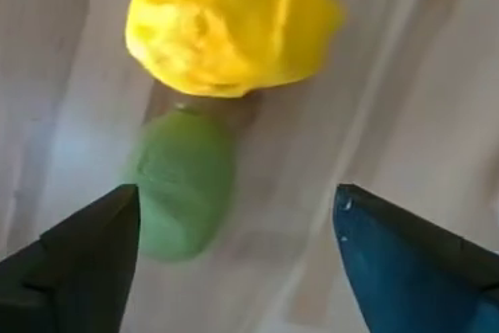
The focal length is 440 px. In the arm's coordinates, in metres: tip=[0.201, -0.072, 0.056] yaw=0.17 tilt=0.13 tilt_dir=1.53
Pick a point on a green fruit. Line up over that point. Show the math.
Green fruit: at (181, 199)
Where the gripper would land: (227, 151)
Offset right in the image ≈ -0.016 m
Offset up in the image ≈ -0.010 m
Image right, in the arm's axes = (cos(yaw), sin(yaw)) = (cos(0.17), sin(0.17)) = (0.986, 0.169)
Image up, in the arm's axes = (-sin(yaw), cos(yaw)) = (-0.169, 0.986)
Move = offset right * image right + offset up * image up = -0.016 * (0.986, 0.169) + (-0.010) * (-0.169, 0.986) = (-0.014, -0.013) m
Goal = tip + move = (0.201, -0.072) + (-0.014, -0.013) = (0.187, -0.085) m
Length of the move = sqrt((-0.014)^2 + (-0.013)^2) = 0.019 m
Lined up to begin with (within 0.02 m)? 0.019 < 0.02, so yes
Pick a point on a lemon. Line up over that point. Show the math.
Lemon: at (231, 23)
Where the gripper would land: (227, 151)
Offset right in the image ≈ -0.001 m
Offset up in the image ≈ 0.045 m
Image right, in the arm's axes = (cos(yaw), sin(yaw)) = (cos(0.17), sin(0.17)) = (0.986, 0.169)
Image up, in the arm's axes = (-sin(yaw), cos(yaw)) = (-0.169, 0.986)
Move = offset right * image right + offset up * image up = -0.001 * (0.986, 0.169) + 0.045 * (-0.169, 0.986) = (-0.009, 0.044) m
Goal = tip + move = (0.201, -0.072) + (-0.009, 0.044) = (0.192, -0.028) m
Length of the move = sqrt((-0.009)^2 + 0.044^2) = 0.045 m
Lined up to begin with (within 0.02 m)? 0.045 >= 0.02, so no
